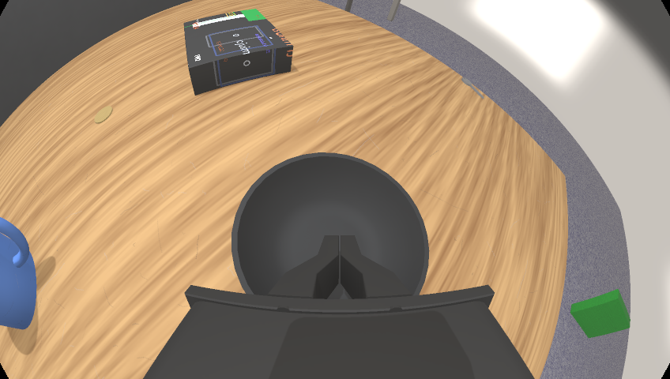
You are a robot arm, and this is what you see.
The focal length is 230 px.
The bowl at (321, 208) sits 150 millimetres from the camera.
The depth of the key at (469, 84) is 311 millimetres.
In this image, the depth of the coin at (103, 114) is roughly 149 millimetres.
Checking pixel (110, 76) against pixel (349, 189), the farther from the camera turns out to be pixel (110, 76).
